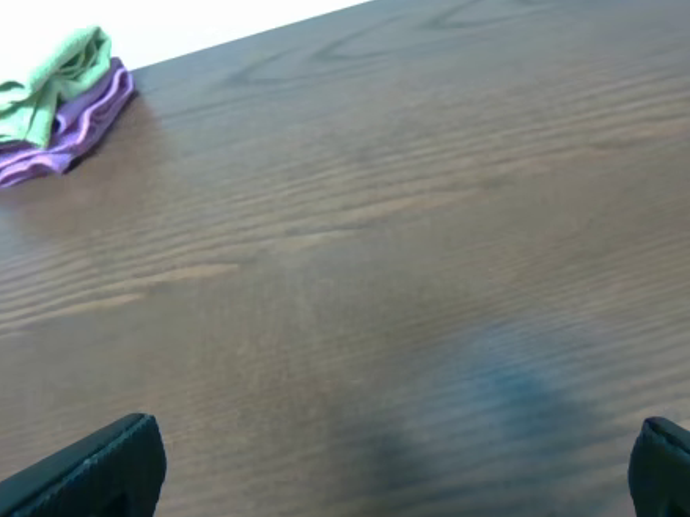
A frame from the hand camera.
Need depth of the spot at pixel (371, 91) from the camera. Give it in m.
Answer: I'd say 0.431 m.
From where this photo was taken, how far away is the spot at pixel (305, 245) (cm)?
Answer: 32.3 cm, roughly.
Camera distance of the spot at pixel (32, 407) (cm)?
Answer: Looks like 28.9 cm.
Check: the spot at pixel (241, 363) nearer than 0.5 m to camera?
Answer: Yes.
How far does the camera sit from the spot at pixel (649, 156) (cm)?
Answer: It's about 30.2 cm away.
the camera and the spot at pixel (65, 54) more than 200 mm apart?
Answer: Yes.
